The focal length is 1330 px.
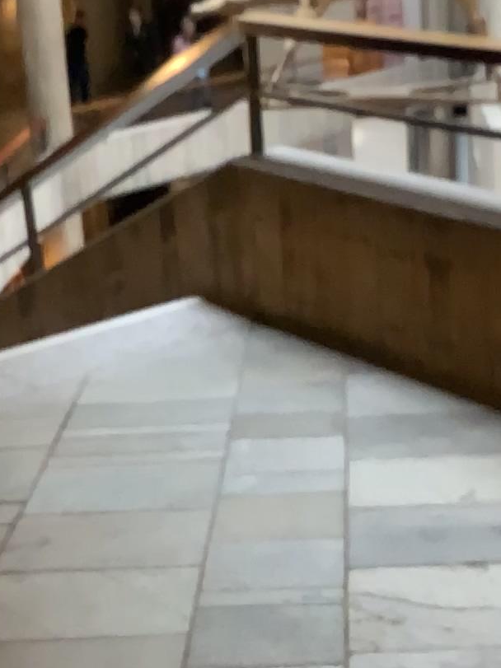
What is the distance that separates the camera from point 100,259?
4.92 meters

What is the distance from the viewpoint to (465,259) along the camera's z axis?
11.4 ft

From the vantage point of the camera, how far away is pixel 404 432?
3.43 metres

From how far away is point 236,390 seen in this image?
381 centimetres

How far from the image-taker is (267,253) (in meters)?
4.17

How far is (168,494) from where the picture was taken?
10.5ft

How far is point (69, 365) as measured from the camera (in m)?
4.12

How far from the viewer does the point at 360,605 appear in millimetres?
2680
